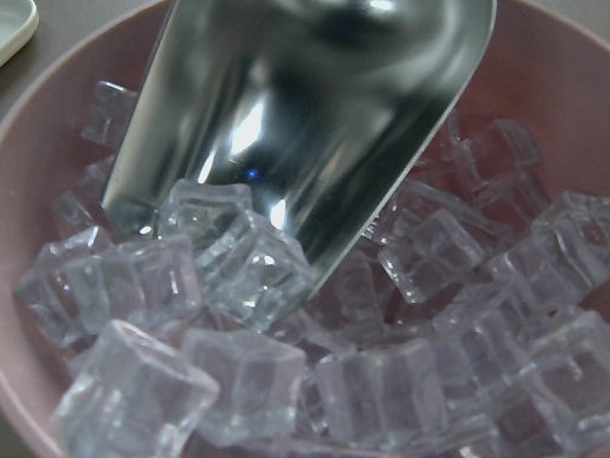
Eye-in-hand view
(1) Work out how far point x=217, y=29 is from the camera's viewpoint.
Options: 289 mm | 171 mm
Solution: 171 mm
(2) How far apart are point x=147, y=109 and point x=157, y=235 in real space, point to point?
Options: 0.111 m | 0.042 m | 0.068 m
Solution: 0.042 m
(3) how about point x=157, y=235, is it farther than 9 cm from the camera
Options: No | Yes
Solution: Yes
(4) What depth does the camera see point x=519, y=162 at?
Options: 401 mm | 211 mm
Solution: 211 mm
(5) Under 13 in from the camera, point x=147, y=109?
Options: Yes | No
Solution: Yes
